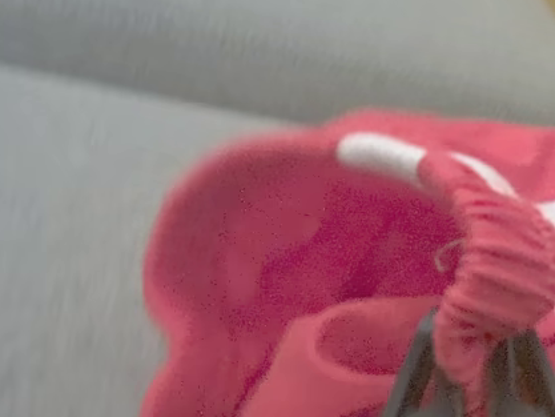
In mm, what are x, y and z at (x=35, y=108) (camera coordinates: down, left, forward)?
(-38, 90, 291)

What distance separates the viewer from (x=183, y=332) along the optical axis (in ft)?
0.465

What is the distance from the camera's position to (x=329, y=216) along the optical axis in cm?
13.3

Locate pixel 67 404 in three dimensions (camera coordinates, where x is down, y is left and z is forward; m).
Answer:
(0.051, 0.052, 0.183)

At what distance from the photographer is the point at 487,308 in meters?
0.086

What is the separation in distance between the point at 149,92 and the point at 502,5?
1.116 ft

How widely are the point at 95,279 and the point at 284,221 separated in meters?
0.101

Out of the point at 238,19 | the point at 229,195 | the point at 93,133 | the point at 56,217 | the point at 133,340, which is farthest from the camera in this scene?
the point at 238,19

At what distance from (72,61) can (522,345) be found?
0.410 m

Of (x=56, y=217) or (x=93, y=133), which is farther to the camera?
(x=93, y=133)

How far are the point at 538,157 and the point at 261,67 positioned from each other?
355mm

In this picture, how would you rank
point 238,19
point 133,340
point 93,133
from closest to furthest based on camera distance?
point 133,340
point 93,133
point 238,19

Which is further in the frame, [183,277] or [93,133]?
[93,133]

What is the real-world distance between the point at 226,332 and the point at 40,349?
0.072 m

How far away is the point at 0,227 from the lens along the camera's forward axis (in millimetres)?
230

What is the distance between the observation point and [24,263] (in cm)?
21.9

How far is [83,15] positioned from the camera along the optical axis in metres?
0.447

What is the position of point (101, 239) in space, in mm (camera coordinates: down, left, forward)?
(11, 55, 234)

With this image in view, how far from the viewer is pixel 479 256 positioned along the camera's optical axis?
0.087m

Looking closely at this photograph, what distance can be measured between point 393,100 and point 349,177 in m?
0.374

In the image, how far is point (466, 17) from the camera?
0.546 m

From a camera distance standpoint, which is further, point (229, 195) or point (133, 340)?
point (133, 340)

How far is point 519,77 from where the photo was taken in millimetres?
521
